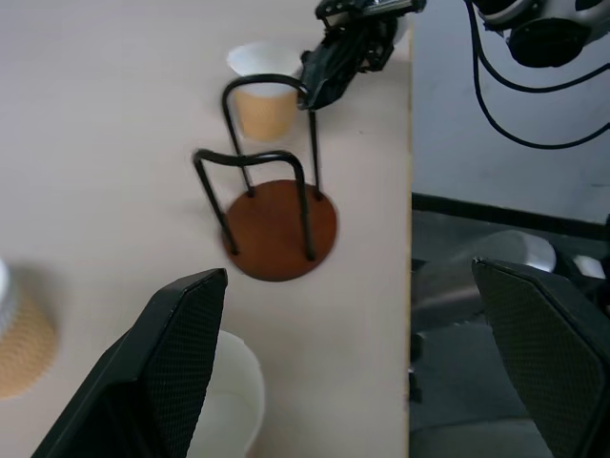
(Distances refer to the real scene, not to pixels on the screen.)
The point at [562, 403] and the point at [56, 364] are eleven inches apart.
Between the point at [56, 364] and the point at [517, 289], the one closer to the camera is the point at [517, 289].
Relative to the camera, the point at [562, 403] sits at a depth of three inches.
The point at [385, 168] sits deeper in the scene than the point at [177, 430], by twelve inches.
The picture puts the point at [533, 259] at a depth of sixteen inches.
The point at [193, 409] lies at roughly three inches from the camera.
